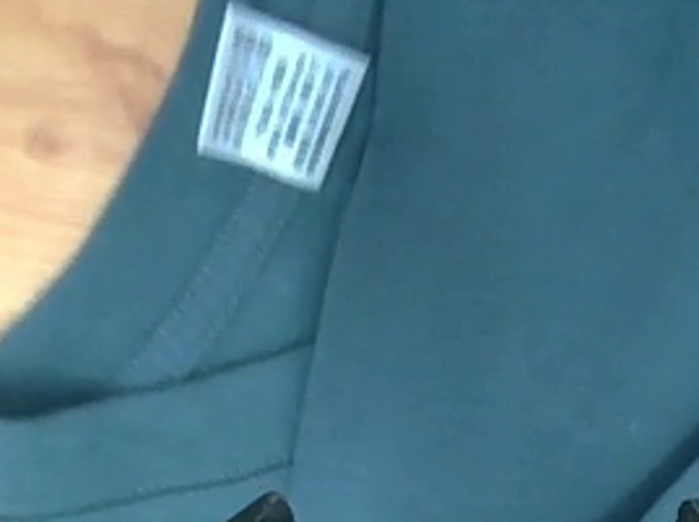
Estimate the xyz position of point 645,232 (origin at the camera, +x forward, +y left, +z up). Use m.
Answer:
(0.206, -0.061, 0.006)

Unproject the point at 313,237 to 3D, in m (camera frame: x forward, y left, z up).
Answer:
(0.210, 0.007, 0.004)

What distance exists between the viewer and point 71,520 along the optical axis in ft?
0.719

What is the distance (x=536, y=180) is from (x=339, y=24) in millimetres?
49

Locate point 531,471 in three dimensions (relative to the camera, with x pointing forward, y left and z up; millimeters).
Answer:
(218, -40, -46)

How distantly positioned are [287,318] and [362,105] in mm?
46

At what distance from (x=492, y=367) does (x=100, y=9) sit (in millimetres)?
103

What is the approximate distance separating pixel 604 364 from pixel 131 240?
0.101 m

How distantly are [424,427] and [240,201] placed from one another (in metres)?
0.061

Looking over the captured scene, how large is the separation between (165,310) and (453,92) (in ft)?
0.239

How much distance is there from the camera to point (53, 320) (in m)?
0.215

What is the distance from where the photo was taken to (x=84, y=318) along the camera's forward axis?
21.5cm

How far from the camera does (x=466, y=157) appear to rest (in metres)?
0.206

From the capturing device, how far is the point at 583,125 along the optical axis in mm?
204

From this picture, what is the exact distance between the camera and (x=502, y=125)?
20.5 centimetres

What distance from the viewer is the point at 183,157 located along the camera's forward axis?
0.684 feet

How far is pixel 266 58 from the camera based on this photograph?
0.203m

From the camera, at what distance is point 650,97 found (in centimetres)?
20.2
